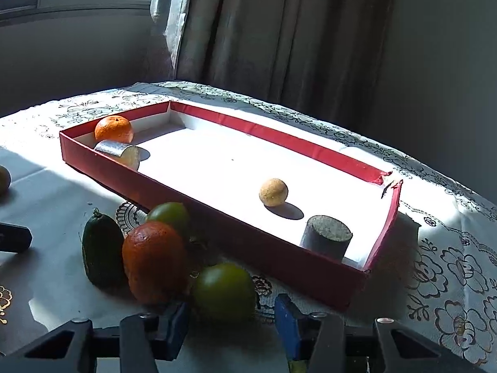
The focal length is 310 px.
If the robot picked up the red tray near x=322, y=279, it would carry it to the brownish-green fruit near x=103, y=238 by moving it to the left in the frame.
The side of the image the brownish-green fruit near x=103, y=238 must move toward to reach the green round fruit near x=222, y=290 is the right.
